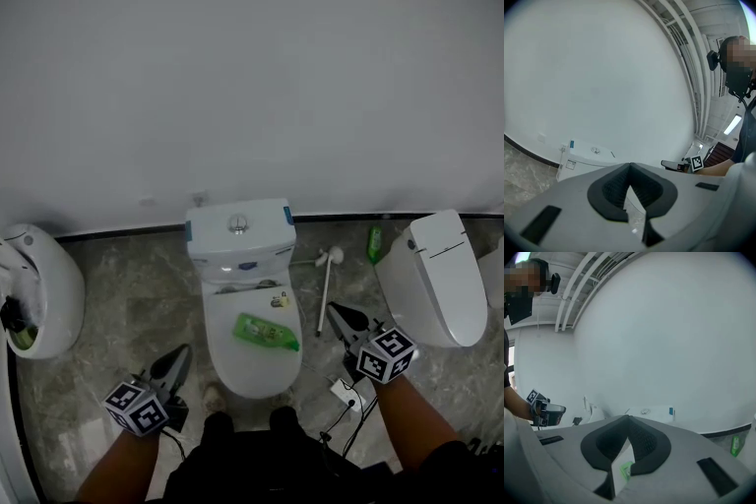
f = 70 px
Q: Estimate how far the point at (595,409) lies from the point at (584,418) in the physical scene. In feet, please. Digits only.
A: 1.0
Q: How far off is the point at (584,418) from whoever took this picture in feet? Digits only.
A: 4.2
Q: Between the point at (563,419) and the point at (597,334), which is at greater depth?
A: point at (563,419)
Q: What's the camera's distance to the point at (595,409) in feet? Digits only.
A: 4.6
